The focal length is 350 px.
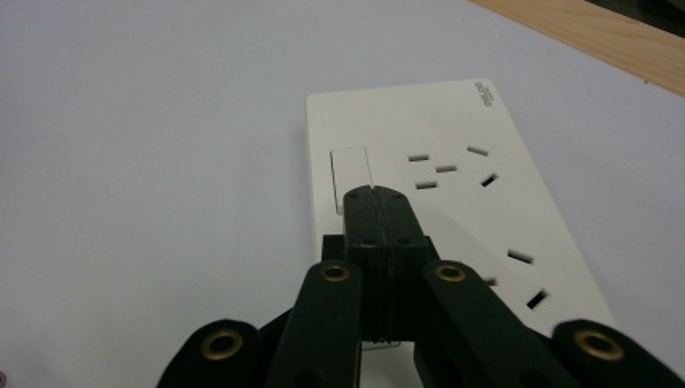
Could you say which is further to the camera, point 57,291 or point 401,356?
point 57,291

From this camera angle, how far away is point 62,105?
19.6 cm

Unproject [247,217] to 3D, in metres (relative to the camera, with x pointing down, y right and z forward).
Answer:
(0.010, -0.040, 0.152)

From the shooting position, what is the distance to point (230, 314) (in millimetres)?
129

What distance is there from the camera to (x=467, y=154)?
5.25 inches

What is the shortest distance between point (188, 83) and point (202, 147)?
5.4 centimetres

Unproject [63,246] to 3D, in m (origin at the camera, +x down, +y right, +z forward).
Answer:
(0.022, -0.117, 0.147)

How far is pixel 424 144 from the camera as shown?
0.450ft

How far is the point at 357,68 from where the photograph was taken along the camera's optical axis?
0.20m

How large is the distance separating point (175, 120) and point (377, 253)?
15.4 cm

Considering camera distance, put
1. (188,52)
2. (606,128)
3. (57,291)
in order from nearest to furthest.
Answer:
(57,291) < (606,128) < (188,52)

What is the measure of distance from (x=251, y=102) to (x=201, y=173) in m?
0.05

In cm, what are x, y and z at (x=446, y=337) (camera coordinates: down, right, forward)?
(2.4, 1.8, 6.0)

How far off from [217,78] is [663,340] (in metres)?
0.23

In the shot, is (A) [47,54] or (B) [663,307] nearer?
(B) [663,307]

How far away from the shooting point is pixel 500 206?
121 millimetres

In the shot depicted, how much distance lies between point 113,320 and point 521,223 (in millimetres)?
150

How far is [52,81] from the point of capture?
0.681ft

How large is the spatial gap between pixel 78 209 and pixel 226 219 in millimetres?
70

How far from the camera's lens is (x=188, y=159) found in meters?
0.17

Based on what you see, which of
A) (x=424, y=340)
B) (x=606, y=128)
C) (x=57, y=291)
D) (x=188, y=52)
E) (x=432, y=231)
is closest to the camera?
(x=424, y=340)

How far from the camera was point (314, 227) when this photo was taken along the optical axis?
0.375 feet

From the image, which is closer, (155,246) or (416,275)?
(416,275)
